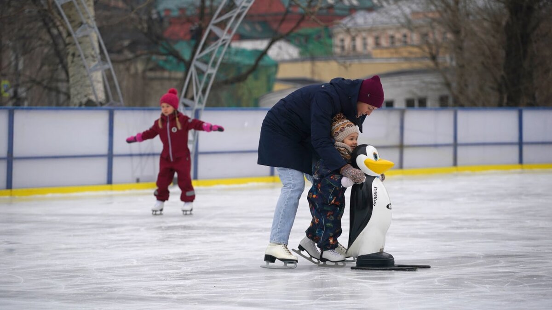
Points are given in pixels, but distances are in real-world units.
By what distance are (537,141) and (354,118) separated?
27.0 m

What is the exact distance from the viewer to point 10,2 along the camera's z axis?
36.9m

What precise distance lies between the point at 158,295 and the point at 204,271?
69.6 inches

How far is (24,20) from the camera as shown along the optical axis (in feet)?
144

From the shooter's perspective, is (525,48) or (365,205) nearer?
(365,205)

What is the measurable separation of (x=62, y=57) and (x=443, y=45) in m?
22.2

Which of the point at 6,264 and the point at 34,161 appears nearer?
the point at 6,264

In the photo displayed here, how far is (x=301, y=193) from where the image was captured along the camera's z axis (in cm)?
1120

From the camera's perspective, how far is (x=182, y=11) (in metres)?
52.1

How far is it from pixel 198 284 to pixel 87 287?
675mm

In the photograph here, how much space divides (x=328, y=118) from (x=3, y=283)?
2247mm

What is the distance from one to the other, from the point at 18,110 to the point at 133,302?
1595cm

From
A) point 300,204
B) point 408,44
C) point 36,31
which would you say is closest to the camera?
point 300,204

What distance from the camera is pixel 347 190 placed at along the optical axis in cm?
2566

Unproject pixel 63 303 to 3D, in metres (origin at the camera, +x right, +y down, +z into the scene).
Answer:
(-1.14, 0.80, 9.02)

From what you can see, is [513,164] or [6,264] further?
[513,164]

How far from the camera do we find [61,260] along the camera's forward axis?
1227 cm

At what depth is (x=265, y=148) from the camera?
11.1 m

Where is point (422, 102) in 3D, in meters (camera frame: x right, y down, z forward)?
(6.49, -2.35, 74.75)

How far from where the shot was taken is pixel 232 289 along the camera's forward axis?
9.84 metres

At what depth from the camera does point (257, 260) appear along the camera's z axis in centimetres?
1220

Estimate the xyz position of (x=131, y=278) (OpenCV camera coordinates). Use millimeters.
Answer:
(-912, 783, 10641)

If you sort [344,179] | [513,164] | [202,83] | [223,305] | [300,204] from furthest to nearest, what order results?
[513,164]
[202,83]
[300,204]
[344,179]
[223,305]
